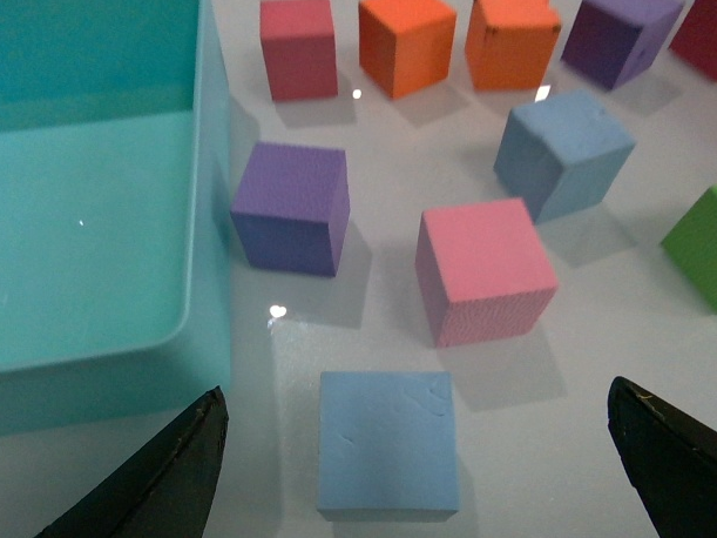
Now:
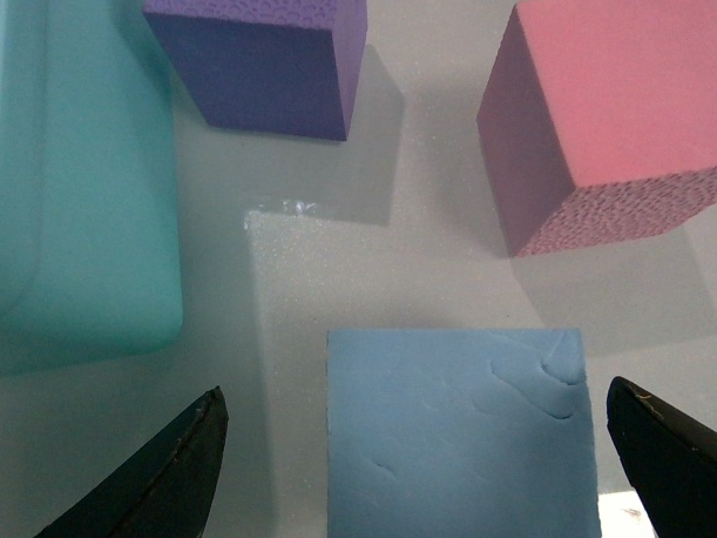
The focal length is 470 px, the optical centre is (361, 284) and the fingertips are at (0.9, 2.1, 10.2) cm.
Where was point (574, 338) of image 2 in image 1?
[446, 376]
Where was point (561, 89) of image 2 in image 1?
[444, 253]
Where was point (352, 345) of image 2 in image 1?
[334, 379]
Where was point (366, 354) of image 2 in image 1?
[341, 383]
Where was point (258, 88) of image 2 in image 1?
[285, 248]
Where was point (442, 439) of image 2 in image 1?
[378, 426]
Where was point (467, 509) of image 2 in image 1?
[390, 459]
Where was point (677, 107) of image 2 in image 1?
[502, 263]
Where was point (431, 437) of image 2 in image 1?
[372, 424]
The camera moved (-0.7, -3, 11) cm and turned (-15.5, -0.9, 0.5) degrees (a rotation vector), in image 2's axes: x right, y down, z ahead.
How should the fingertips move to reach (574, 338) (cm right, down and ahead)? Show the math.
Same point in image 1: (446, 376)
Lens distortion: small
With the camera's turn undone = (446, 376) rotated by (15.5, 0.9, -0.5) degrees = (453, 247)
Disparity in x = 453 - 574 = -121 px
Pixels from centre = 453 - 361 = 92 px
Depth = (focal length * move right - pixels from centre * move ahead) / disparity = (470 * (-0.7) - 92 * 11) / (-121) = (-329 - 1012) / (-121) = -1341 / (-121) = 11.1 cm
Right of the camera = (x - centre x) * depth / focal length = (574 - 361) * 11.1 / 470 = 5.0 cm
Down from the camera = (y - centre y) * depth / focal length = (338 - 284) * 11.1 / 470 = 1.3 cm
From the fingertips = (right, down, depth) - fingertips = (5.0, 1.3, 11.1) - (0.9, 2.1, 10.2) = (4.1, -0.8, 0.9) cm
Is that point where the fingertips would close? maybe
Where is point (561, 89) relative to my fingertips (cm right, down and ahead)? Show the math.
Same point in image 1: (444, 253)
Lens distortion: small
With the camera's turn undone = (444, 253) rotated by (15.5, 0.9, -0.5) degrees = (456, 119)
Disparity in x = 456 - 561 = -105 px
Pixels from centre = 456 - 361 = 95 px
Depth = (focal length * move right - pixels from centre * move ahead) / disparity = (470 * (-0.7) - 95 * 11) / (-105) = (-329 - 1045) / (-105) = -1374 / (-105) = 13.1 cm
Right of the camera = (x - centre x) * depth / focal length = (561 - 361) * 13.1 / 470 = 5.6 cm
Down from the camera = (y - centre y) * depth / focal length = (89 - 284) * 13.1 / 470 = -5.4 cm
From the fingertips = (right, down, depth) - fingertips = (5.6, -5.4, 13.1) - (0.9, 2.1, 10.2) = (4.7, -7.5, 2.9) cm
Is that point where the fingertips would close? no
